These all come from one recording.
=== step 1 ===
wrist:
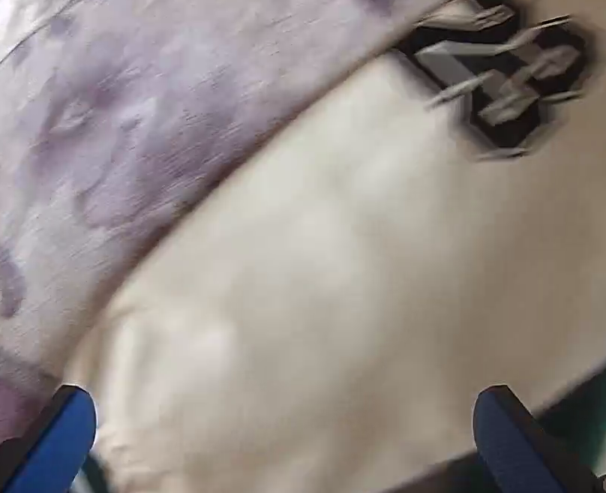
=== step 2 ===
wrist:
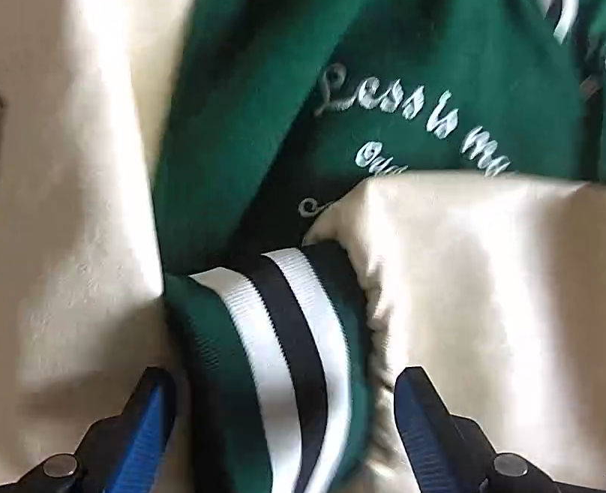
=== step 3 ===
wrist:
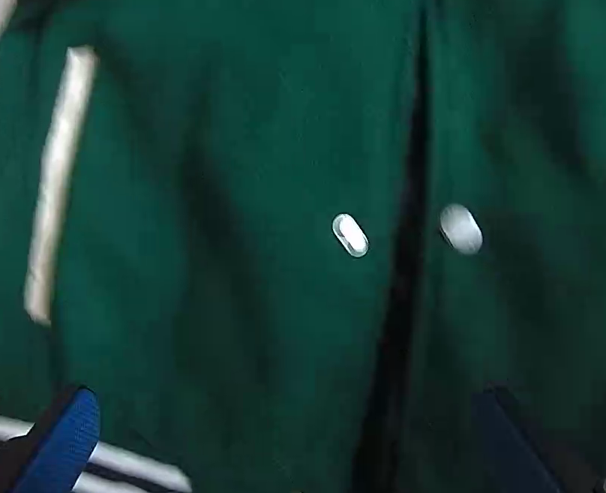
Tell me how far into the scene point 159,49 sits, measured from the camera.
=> 213mm
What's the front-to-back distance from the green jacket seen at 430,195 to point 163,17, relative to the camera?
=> 35mm
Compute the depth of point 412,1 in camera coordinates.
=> 173mm
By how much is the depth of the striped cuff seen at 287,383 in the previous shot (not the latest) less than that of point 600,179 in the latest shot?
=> 51mm
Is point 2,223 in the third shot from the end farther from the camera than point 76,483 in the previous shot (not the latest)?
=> Yes
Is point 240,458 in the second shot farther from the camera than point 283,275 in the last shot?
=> No
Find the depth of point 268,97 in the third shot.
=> 189mm
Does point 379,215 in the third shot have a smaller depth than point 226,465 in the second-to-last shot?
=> No
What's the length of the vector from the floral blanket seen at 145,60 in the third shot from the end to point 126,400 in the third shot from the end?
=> 218mm
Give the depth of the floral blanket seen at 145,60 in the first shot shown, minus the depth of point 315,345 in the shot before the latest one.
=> 168mm
